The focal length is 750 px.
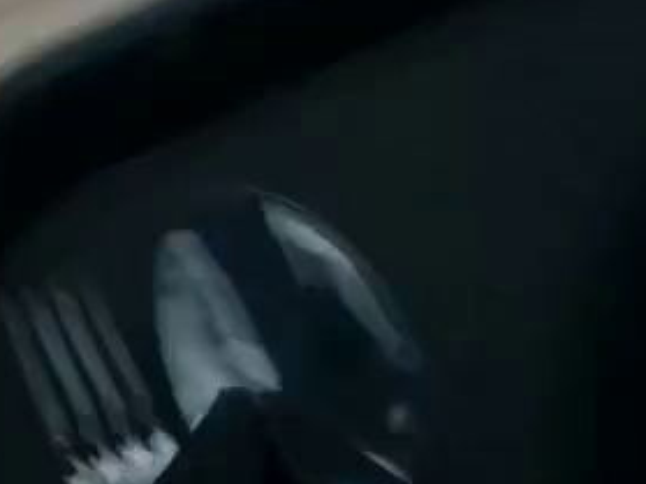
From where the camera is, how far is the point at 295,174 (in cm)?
17.1

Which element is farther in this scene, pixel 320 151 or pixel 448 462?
pixel 320 151

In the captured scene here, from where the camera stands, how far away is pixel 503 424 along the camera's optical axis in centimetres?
14.7

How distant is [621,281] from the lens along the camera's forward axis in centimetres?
15.7

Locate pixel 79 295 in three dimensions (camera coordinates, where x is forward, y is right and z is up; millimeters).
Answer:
(158, -53, -12)

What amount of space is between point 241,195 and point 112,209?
0.030 metres

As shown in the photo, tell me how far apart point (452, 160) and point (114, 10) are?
9.5cm

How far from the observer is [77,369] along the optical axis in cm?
15.2

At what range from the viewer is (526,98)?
0.580 ft

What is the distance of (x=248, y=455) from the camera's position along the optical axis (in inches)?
3.15

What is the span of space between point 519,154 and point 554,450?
0.206 feet

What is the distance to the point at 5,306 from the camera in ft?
0.517

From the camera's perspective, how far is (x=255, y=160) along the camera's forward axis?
0.566ft

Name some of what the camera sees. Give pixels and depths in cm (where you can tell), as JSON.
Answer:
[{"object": "fork", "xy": [70, 399], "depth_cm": 14.9}, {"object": "spoon", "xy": [295, 330]}]

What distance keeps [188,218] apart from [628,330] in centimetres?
9.1

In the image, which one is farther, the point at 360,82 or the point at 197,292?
the point at 360,82

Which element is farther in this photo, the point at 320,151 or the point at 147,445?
the point at 320,151

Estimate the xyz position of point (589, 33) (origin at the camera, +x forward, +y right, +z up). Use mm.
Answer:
(183, 58, 46)
